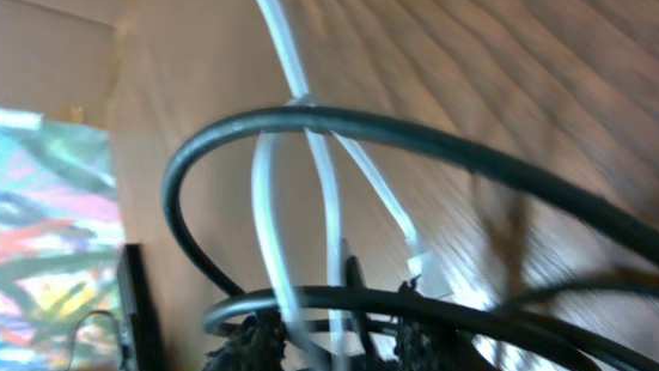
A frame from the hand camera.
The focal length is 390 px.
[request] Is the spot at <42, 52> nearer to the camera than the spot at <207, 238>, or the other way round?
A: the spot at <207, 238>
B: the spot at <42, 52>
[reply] A: the spot at <207, 238>
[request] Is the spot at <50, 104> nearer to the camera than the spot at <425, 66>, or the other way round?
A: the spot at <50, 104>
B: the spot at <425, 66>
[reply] B: the spot at <425, 66>
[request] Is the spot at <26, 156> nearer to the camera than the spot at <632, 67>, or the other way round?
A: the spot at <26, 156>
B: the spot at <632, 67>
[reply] B: the spot at <632, 67>
